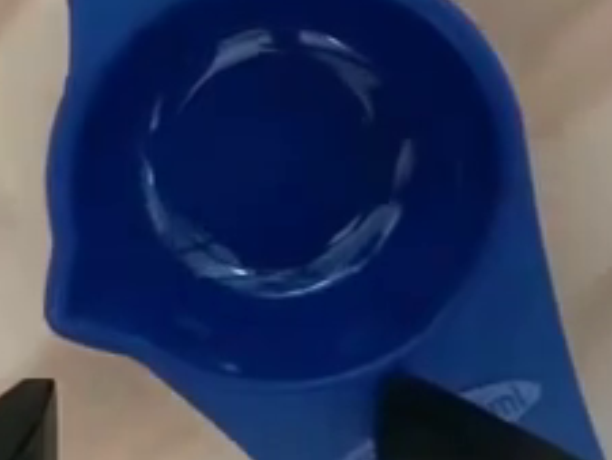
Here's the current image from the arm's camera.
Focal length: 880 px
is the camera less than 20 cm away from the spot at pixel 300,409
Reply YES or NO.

YES

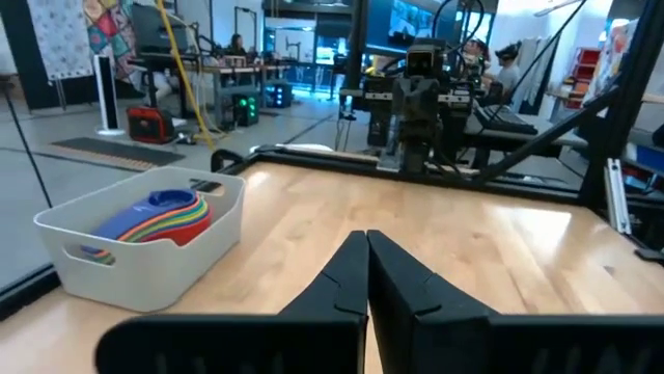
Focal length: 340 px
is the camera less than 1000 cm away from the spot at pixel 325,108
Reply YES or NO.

YES

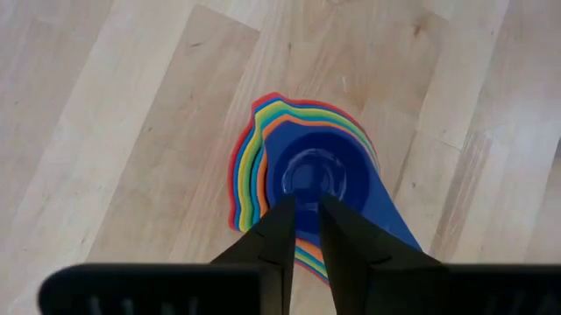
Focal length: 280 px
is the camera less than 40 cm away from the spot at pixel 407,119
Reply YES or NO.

YES

